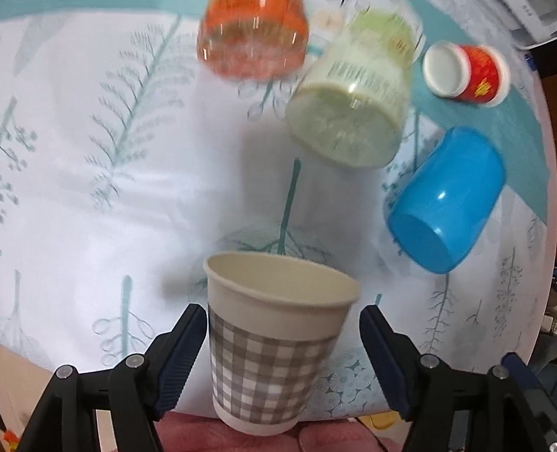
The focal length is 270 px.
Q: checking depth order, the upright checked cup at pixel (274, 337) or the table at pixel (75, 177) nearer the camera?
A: The upright checked cup
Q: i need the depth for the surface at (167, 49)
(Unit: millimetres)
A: ~145 millimetres
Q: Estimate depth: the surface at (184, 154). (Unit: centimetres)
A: ~15.0 centimetres
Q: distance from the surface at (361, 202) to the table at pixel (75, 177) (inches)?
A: ~7.7 inches
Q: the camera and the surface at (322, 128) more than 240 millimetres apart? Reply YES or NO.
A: NO
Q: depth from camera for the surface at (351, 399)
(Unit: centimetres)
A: ~18.1 centimetres
